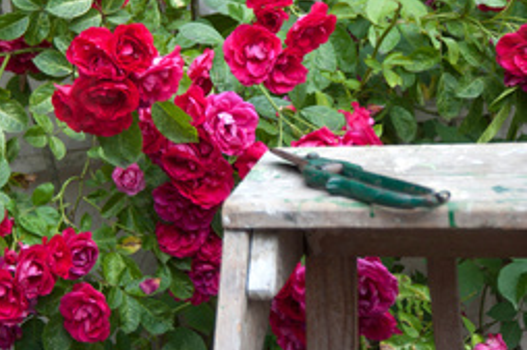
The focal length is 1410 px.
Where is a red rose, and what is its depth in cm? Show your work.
Pixel: (96, 104)
Opposite edges: (52, 104), (137, 104)
Apparent size = 137 - 52 = 85 px
Real size ≈ 9.1 cm
Distance = focal length × real size / apparent size = 1410 × 9.1 / 85 = 151.0 cm
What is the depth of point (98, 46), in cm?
147.3
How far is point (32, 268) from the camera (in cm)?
162.3
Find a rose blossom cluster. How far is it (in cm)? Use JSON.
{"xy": [34, 282], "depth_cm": 162.8}
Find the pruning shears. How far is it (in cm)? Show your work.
Pixel: (362, 183)
Opposite edges: (270, 150), (445, 201)
Apparent size = √((445 - 270)² + (201 - 150)²) = 182 px
Real size ≈ 16.2 cm
Distance = focal length × real size / apparent size = 1410 × 16.2 / 182 = 125.5 cm
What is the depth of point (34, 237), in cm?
169.3
